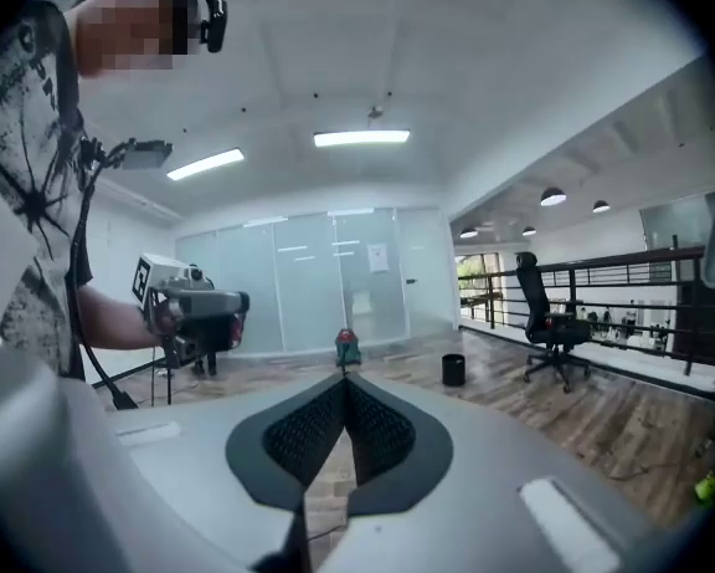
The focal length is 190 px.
distance camera the vacuum cleaner seen at column 345, row 343
[feet] About 8.0 feet from the camera.
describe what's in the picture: A wide-angle view past dark gripper jaws shows a person on the left holding a device in a room with wood-look flooring, frosted glass panels, a black office chair and a dark railing.
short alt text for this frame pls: Gripper view of a bright office
What's farther from the viewpoint: point column 196, row 369 or point column 488, row 252? Point column 488, row 252 is further.
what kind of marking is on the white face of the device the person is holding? Black-and-white square marker
What's the spatial distance between point column 379, row 198 and the vacuum cleaner seen at column 345, row 343? [feet] About 8.3 feet, straight-line.
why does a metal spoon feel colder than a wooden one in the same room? Metal conducts heat away from your hand faster than wood does, so it feels colder at the same temperature.
